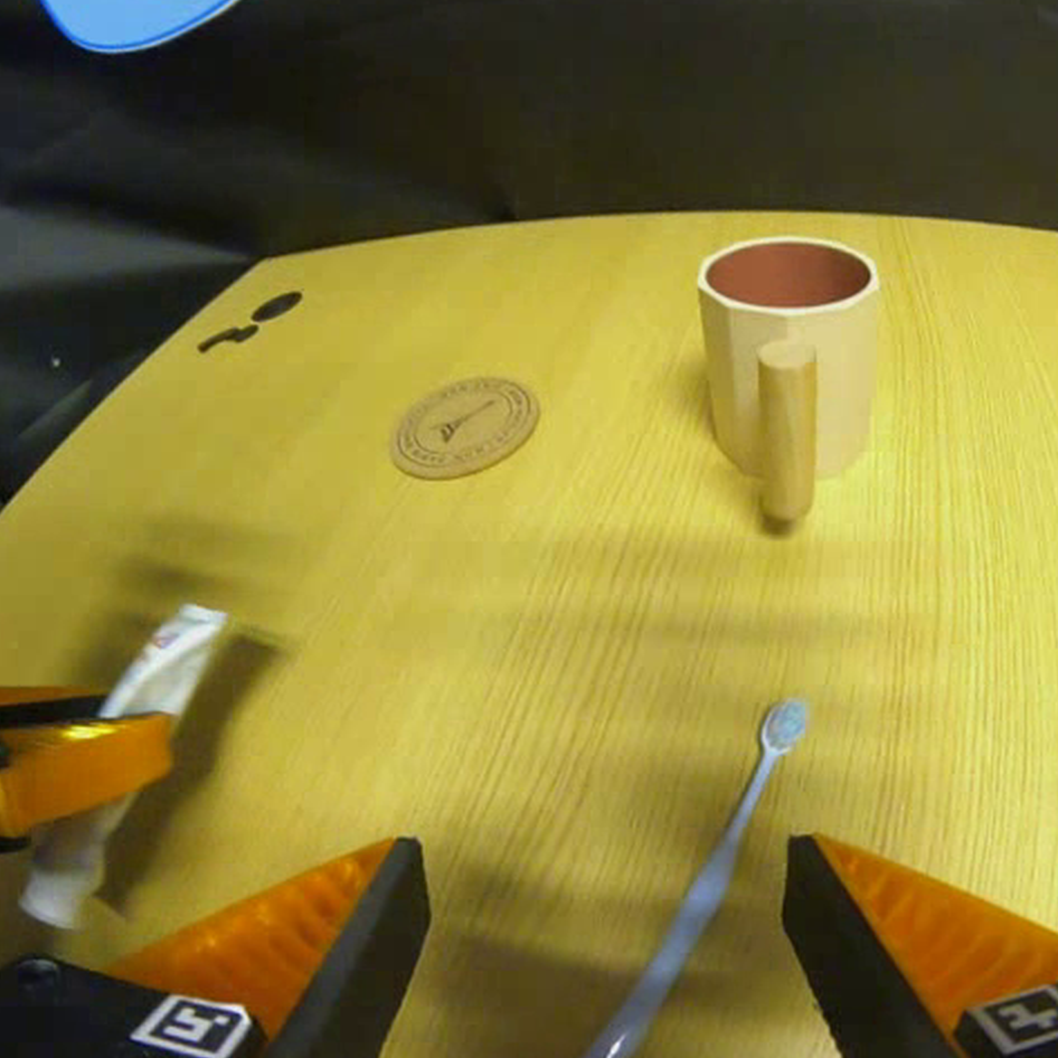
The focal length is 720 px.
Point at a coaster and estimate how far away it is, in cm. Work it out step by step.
Position in the image: (466, 426)
Edge pixels: (392, 451), (538, 402)
Span in pixels = √((538 - 392)² + (451 - 402)²) = 154 px
Actual span ≈ 9.1 cm
Depth = focal length × actual span / span in pixels = 720 × 9.1 / 154 = 42.5 cm
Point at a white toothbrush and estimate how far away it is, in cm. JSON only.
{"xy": [783, 721], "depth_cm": 23.2}
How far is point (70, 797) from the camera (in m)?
0.162
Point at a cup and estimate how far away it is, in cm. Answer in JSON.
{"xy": [783, 285], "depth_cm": 31.7}
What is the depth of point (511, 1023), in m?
0.184
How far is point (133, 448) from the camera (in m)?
0.493
